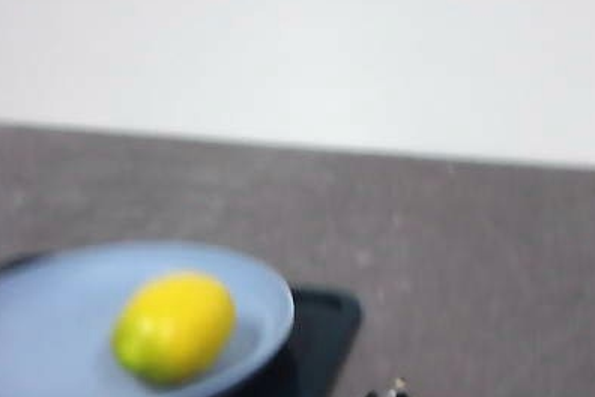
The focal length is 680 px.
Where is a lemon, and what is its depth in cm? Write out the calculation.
Pixel: (175, 325)
Edge pixels: (142, 377), (206, 276)
Size in pixels = √((206 - 142)² + (377 - 276)²) = 120 px
Real size ≈ 6.8 cm
Depth = focal length × real size / size in pixels = 680 × 6.8 / 120 = 38.5 cm
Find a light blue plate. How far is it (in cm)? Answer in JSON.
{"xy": [18, 352], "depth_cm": 40.3}
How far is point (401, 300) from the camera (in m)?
0.49
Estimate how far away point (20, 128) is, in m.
0.83
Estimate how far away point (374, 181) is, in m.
0.71
